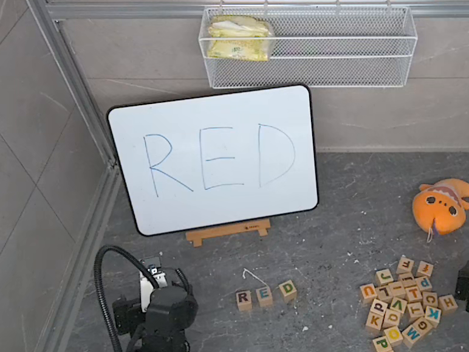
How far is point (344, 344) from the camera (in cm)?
89.2
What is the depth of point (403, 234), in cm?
106.2
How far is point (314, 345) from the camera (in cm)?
89.3
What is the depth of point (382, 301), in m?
0.92
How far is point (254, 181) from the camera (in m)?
0.99
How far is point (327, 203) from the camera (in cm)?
112.5
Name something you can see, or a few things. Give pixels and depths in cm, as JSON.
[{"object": "orange plush toy", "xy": [441, 208], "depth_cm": 100.9}, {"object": "wooden block letter K", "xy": [374, 323], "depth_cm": 89.0}, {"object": "whiteboard with RED text", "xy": [187, 163], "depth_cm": 94.6}, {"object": "white wire mesh basket", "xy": [378, 53], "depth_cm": 90.1}]
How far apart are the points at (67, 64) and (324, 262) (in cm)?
74.9
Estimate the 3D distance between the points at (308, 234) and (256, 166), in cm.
21.4
